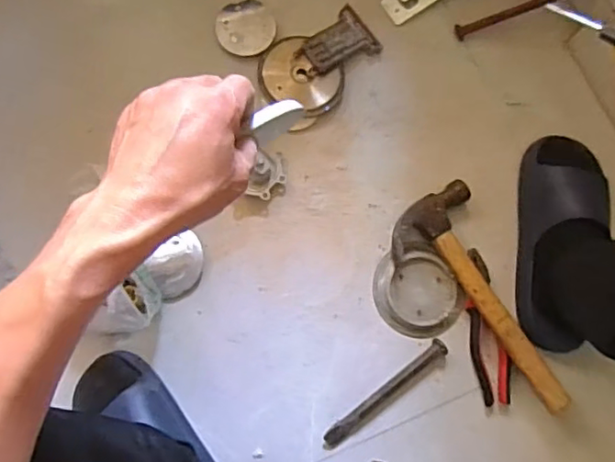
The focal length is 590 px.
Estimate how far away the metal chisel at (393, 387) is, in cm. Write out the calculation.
Opposite edges: (323, 446), (445, 344)
Real size ≈ 19.9 cm
Size in the image = sqrt((445 - 323)^2 + (446 - 344)^2) = 159 px
Distance = focal length * real size / size in the image = 590 * 19.9 / 159 = 73.8 cm
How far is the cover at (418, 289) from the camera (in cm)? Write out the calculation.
Opposite edges: (372, 294), (464, 295)
Real size ≈ 12.1 cm
Size in the image = sqrt((464 - 372)^2 + (295 - 294)^2) = 92 px
Distance = focal length * real size / size in the image = 590 * 12.1 / 92 = 77.6 cm
